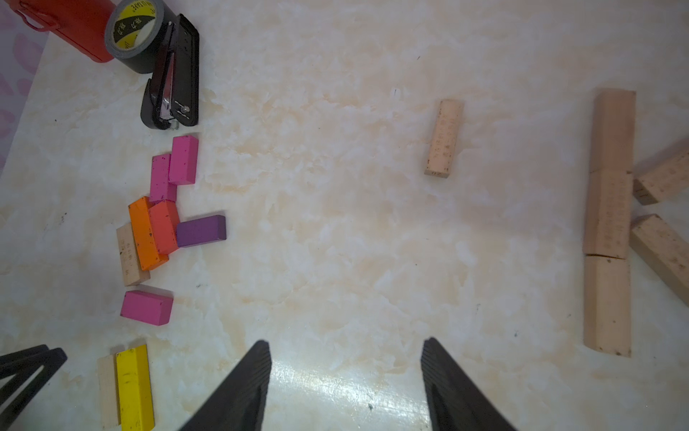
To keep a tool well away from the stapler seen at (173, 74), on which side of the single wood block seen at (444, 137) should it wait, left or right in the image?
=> Right
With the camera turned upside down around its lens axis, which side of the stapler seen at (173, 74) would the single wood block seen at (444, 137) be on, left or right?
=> Left
